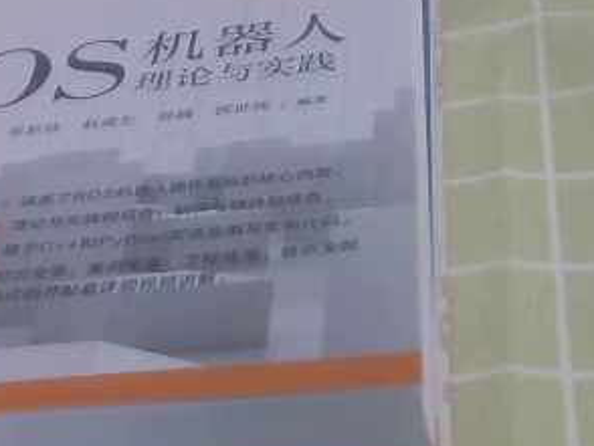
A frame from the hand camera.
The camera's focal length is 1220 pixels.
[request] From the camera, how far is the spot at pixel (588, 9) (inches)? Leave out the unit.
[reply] 15.9
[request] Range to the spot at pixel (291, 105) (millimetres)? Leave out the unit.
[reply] 281
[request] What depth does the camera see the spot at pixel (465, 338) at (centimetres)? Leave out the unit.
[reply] 29.8
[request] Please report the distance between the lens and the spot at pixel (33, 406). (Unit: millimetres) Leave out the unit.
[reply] 217
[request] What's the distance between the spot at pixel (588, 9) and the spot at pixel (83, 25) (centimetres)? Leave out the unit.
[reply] 17.1
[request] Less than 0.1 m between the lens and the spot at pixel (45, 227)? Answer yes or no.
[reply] no
